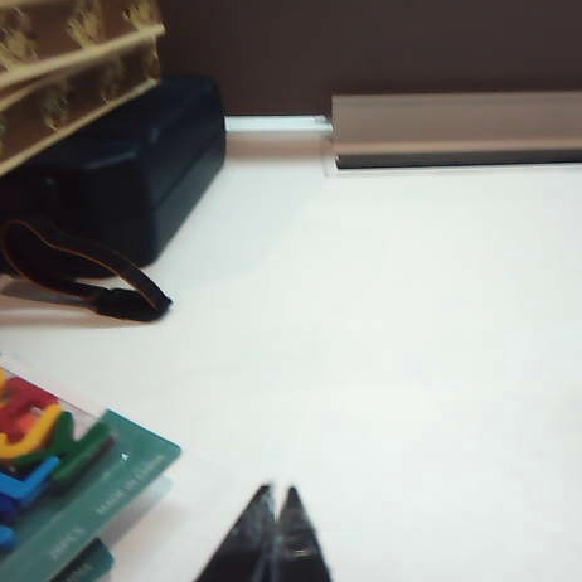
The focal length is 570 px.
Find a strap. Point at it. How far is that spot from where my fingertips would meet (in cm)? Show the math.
Where the fingertips would meet: at (276, 510), depth ≈ 9.5 cm
Strap: at (142, 304), depth ≈ 38.1 cm
Forward = object depth − fingertip depth = 38.1 − 9.5 = 28.6 cm
Right of the fingertips ≈ -11.7 cm
Down from the fingertips ≈ -2.3 cm
Distance = √(forward² + right² + down²) = √(28.6² + (-11.7)² + (-2.3)²) = 31.0 cm
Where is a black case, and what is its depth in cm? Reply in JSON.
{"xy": [121, 182], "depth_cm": 39.6}
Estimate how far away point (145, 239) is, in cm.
42.8
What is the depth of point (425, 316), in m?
0.39
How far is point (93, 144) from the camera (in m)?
0.41
